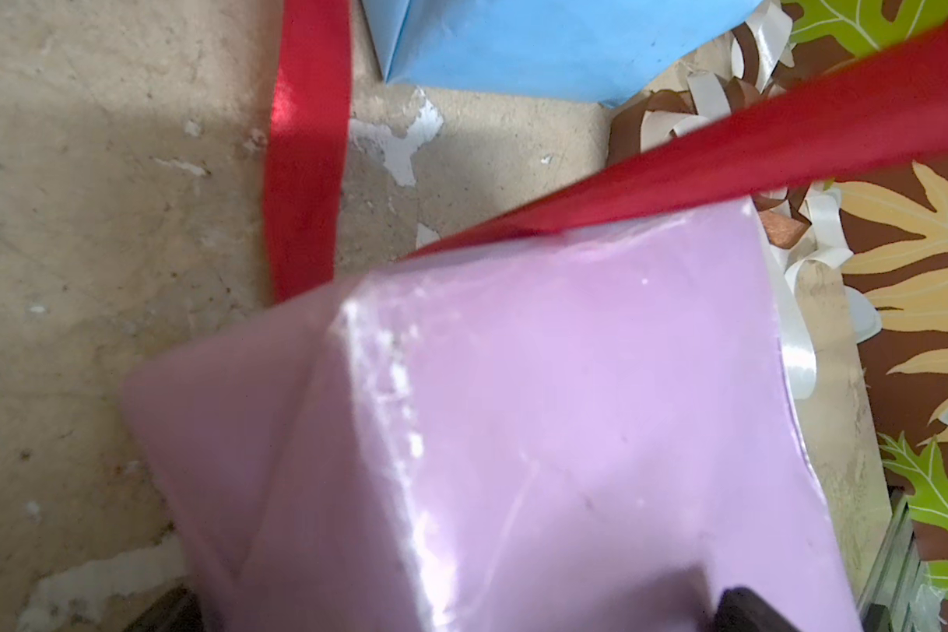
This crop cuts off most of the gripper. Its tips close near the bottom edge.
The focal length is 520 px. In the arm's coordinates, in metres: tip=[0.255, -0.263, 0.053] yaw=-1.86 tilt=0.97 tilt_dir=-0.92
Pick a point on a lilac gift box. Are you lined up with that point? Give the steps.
Lilac gift box: pixel (481, 458)
Where the gripper would land, going straight down: (465, 621)
Gap right in the picture: about -0.023 m, ignoring height (the point only appears right of the landing spot because of the viewpoint)
Gap up in the picture: about 0.025 m
Picture right, in the arm's axes = (cos(yaw), sin(yaw)) = (cos(-1.86), sin(-1.86)) = (-0.285, -0.958)
Picture up, in the arm's axes = (-sin(yaw), cos(yaw)) = (0.958, -0.285)
Move = gap right * picture right + gap up * picture up = -0.023 * (-0.285, -0.958) + 0.025 * (0.958, -0.285) = (0.031, 0.015) m
Goal = tip + move = (0.255, -0.263) + (0.031, 0.015) = (0.286, -0.248) m
Length of the move = sqrt(0.031^2 + 0.015^2) = 0.034 m
Lined up (within 0.02 m)? 0.034 >= 0.02, so no
